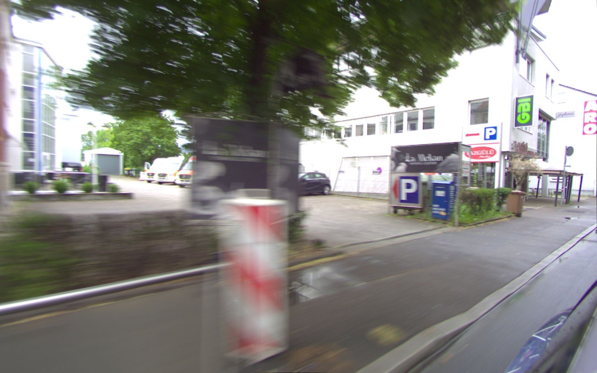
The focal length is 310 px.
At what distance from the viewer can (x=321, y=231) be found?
26.1ft

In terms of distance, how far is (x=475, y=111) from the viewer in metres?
24.0

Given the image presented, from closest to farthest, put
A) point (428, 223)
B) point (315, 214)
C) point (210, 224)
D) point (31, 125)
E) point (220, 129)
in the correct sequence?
point (220, 129) → point (210, 224) → point (428, 223) → point (315, 214) → point (31, 125)

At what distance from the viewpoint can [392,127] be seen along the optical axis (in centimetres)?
2438

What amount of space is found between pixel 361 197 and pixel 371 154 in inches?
339

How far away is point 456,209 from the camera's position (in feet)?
33.5

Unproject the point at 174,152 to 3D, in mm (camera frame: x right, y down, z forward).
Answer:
(-1734, -429, 4476)

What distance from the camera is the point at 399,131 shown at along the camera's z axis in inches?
1082

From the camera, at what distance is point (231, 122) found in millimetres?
4571

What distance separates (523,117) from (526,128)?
2486 mm

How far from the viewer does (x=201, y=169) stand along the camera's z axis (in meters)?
4.59

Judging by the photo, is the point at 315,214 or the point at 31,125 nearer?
the point at 315,214

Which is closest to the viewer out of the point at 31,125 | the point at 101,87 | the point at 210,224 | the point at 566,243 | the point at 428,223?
the point at 101,87

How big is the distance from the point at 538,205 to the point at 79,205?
2289 cm

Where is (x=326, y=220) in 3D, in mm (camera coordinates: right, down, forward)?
(992, 1139, 9725)

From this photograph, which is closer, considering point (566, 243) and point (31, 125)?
point (566, 243)

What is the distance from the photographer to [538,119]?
22.0m

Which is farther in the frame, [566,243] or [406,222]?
[406,222]

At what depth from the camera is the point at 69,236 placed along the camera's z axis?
132 inches

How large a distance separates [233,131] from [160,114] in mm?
2100

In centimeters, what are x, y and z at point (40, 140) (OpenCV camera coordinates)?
(-1829, -291, 2224)

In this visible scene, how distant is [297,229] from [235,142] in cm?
351

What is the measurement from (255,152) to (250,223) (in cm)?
104
